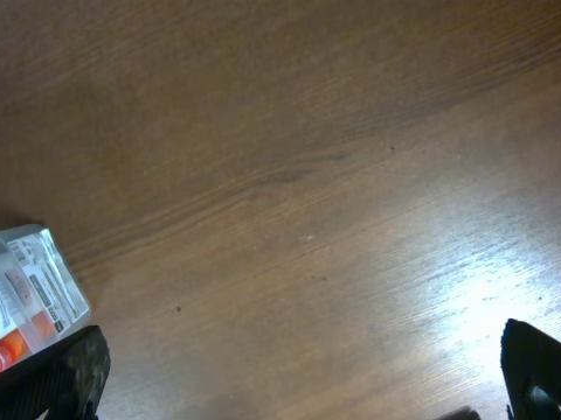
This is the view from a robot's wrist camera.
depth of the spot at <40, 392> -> 7 centimeters
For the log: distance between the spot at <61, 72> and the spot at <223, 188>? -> 19 centimeters
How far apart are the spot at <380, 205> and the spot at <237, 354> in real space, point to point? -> 22 centimeters
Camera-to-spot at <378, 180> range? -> 37 centimeters
